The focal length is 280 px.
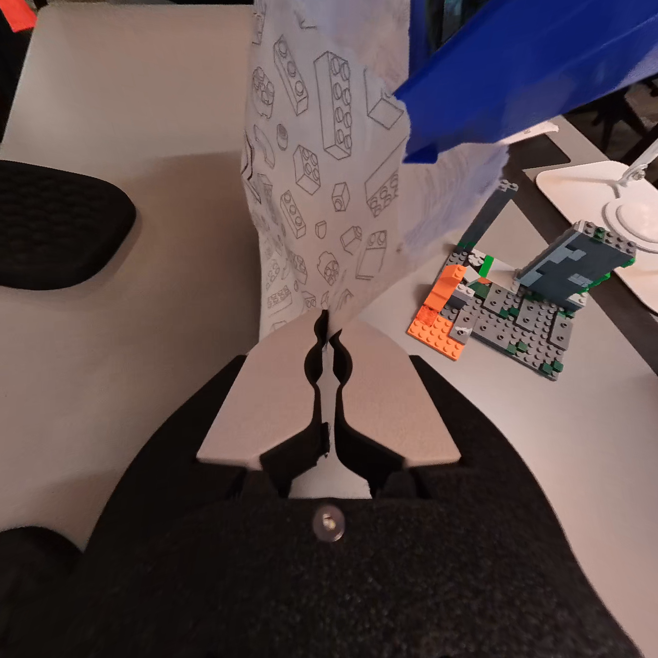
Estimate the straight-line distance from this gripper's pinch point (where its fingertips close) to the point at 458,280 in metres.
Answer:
0.14

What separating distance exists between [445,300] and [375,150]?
0.616 ft

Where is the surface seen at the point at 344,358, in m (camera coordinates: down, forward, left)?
(0.010, 0.096, -0.005)

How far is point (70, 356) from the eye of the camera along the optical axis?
0.21m

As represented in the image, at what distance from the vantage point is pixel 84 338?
0.22 meters

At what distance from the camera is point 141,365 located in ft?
0.71

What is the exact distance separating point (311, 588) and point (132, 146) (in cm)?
44.3

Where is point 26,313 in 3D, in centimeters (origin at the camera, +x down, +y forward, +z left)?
(-1.2, 22.5, 24.7)

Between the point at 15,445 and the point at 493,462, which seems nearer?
the point at 493,462

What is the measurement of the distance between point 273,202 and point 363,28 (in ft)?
0.27

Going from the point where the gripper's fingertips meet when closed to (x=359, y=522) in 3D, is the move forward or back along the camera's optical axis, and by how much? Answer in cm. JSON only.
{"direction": "back", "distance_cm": 9.4}

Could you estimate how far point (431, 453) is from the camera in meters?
0.07

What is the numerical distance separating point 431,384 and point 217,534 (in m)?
0.07

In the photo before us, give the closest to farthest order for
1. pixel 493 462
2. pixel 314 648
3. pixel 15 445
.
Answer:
1. pixel 314 648
2. pixel 493 462
3. pixel 15 445

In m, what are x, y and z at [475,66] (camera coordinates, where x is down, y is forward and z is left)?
(-0.065, 0.068, -0.036)

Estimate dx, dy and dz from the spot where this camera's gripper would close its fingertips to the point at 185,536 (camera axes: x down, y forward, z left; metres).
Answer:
(0.044, -0.096, 0.025)

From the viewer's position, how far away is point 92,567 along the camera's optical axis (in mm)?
47

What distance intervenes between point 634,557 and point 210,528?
293 millimetres

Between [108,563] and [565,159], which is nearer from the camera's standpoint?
[108,563]

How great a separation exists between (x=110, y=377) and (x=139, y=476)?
195mm

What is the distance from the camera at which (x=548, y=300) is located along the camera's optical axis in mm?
272

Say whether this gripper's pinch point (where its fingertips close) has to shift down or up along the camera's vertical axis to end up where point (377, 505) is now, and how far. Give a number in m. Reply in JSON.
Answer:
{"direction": "down", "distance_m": 0.042}

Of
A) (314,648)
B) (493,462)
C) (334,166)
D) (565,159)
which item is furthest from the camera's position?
(565,159)

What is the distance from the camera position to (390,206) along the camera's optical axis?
0.09 metres

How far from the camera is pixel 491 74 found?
2.65 inches

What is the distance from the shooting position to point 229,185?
30.9 cm

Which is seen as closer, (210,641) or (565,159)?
(210,641)
